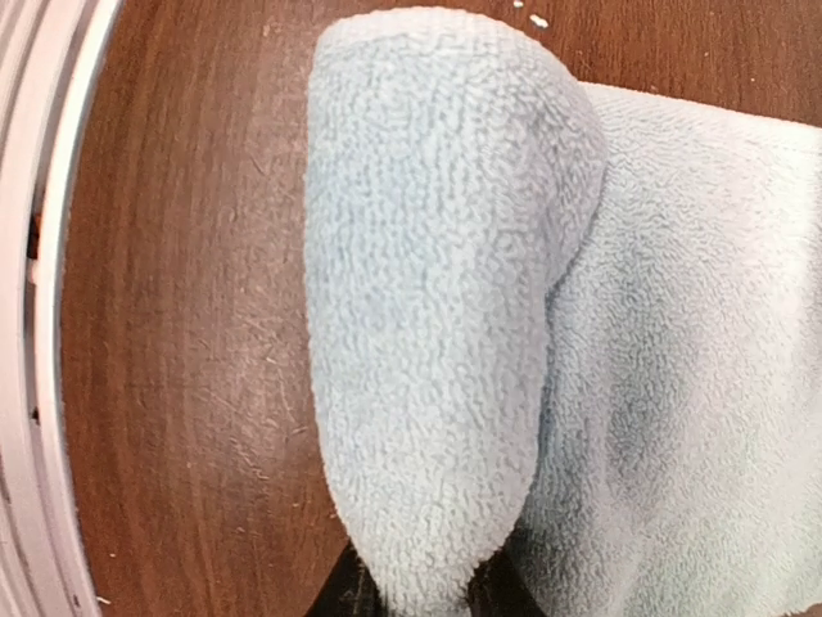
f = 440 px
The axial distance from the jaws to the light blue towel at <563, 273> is 2.0 cm.
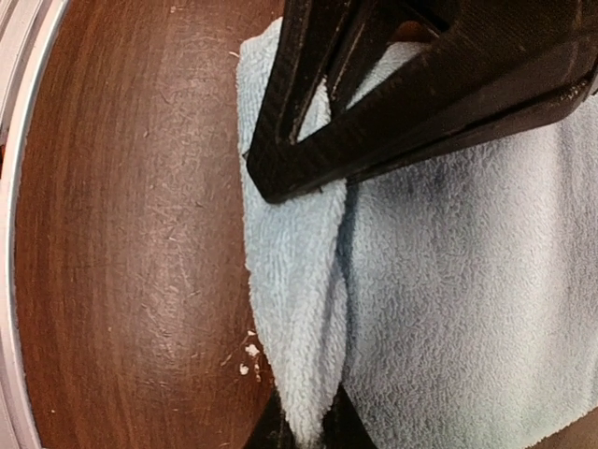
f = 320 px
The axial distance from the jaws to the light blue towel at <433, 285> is 1.6 cm.
